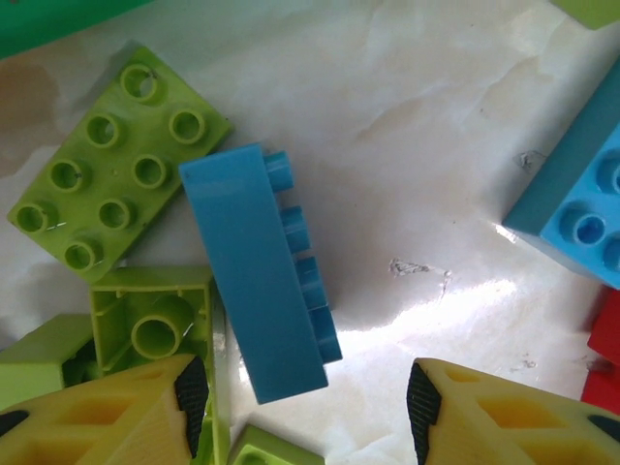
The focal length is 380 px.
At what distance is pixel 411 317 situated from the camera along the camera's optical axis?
12.8 centimetres

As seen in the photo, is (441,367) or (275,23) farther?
(275,23)

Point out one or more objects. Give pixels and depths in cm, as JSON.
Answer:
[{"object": "blue brick", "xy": [257, 292], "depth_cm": 9.4}]

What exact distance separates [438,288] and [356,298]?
0.090ft

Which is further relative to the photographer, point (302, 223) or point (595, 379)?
point (595, 379)

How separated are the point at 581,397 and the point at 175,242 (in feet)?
0.50

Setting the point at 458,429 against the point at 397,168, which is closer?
the point at 458,429

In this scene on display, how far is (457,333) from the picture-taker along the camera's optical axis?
0.13 metres

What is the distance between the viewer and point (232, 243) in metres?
0.09

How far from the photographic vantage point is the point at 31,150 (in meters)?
0.11

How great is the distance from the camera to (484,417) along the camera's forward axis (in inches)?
2.49

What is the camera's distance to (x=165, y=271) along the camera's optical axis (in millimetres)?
115

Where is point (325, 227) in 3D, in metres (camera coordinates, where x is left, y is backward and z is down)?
(-0.007, -0.121, -0.003)

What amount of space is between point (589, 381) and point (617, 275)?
4.9 centimetres

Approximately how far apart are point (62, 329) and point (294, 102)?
0.10 m

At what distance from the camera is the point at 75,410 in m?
0.07

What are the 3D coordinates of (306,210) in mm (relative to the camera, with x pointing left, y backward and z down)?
(-1, -120, -8)

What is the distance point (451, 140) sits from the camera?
0.384 feet
